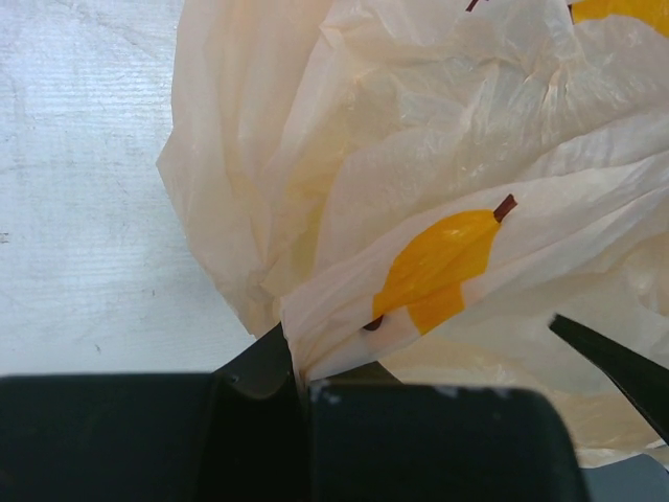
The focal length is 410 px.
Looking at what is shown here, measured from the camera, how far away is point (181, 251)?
0.247 meters

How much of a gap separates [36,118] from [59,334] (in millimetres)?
121

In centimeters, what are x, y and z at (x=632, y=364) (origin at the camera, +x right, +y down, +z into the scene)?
(10.1, 3.6, 13.6)

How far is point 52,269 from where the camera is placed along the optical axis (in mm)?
231

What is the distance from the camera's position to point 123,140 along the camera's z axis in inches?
8.87

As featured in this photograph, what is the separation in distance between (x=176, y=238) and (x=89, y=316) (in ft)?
0.226

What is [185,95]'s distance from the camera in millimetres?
219

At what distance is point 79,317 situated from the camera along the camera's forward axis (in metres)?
0.241

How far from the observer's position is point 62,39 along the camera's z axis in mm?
208

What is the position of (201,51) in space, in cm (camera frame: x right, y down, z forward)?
(-6.9, -10.7, 21.4)

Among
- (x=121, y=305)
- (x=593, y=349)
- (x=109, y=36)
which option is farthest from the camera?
(x=121, y=305)

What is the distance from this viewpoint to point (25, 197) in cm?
22.0

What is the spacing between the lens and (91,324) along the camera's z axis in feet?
0.799

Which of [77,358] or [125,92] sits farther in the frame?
[77,358]

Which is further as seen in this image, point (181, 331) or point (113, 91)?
point (181, 331)

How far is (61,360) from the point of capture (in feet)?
0.800

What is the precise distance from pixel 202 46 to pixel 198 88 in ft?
0.075

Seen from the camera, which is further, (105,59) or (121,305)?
(121,305)

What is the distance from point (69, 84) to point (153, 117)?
0.043m

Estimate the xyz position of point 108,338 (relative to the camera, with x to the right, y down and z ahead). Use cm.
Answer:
(-13.6, 5.0, 24.8)

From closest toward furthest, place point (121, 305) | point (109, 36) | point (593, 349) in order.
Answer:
point (593, 349)
point (109, 36)
point (121, 305)

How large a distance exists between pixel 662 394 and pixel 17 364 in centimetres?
30.9
